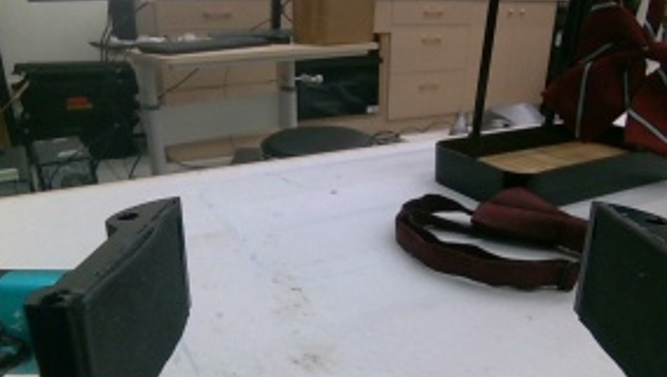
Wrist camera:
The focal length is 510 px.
Query: Give the 3D distance separating the surface at (448,326) and the surface at (427,40).
Result: 3.0 metres.
Query: Give the 3D distance separating the surface at (50,38) and the surface at (492,195).
Result: 2.9 metres.
Query: Give the 3D distance separating the surface at (1,134) and the surface at (12,36).
Result: 0.6 metres.
Query: Determine whether the surface at (1,134) or the surface at (448,326) is closer to the camera.
Result: The surface at (448,326).
Query: Is the distance from the camera to the surface at (12,36) smaller than the distance from the camera to the surface at (492,195)? Reply YES or NO.
Result: NO.
Query: How far is the surface at (50,38) from where the picture was taken?
Result: 2.7 metres.
